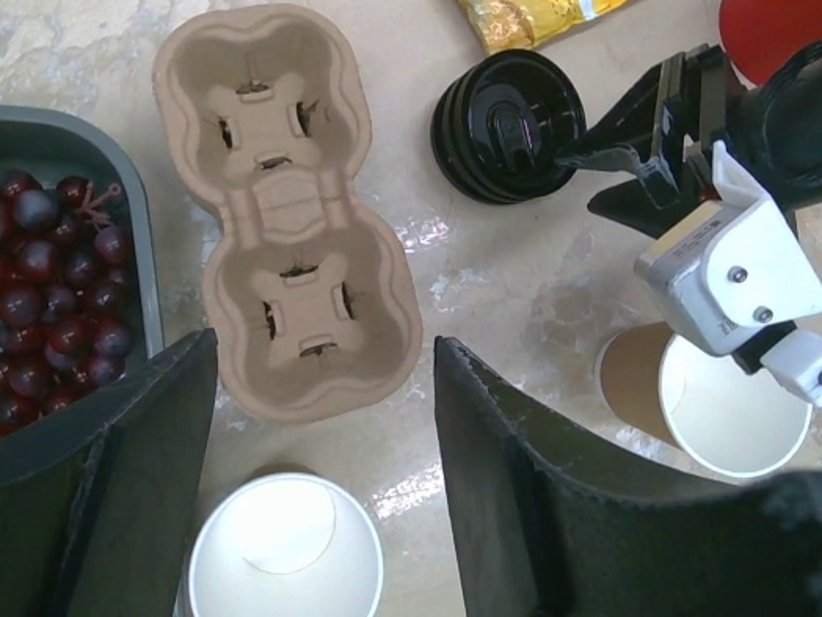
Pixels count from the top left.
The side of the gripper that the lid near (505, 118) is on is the right.
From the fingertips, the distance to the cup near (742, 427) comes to 30 cm.
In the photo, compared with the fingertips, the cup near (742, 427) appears lower.
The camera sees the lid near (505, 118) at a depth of 38 cm.
